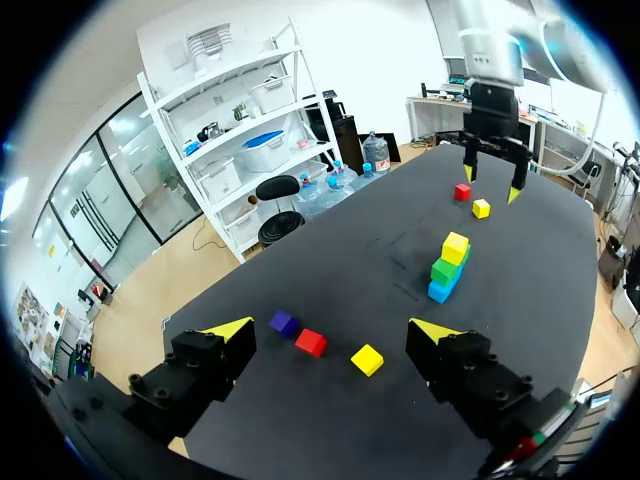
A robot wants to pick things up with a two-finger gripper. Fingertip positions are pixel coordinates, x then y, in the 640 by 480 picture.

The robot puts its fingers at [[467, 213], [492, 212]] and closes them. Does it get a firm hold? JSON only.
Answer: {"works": true}

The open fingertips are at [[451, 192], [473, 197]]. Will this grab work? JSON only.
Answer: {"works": true}

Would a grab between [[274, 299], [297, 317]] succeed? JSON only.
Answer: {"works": false, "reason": "finger_hits_object"}

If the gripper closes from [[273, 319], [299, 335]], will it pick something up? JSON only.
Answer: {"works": true}

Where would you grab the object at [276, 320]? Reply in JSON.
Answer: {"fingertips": [[273, 336], [295, 314]]}

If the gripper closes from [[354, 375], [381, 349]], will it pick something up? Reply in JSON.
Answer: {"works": true}

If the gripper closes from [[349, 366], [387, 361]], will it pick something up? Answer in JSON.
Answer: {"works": true}

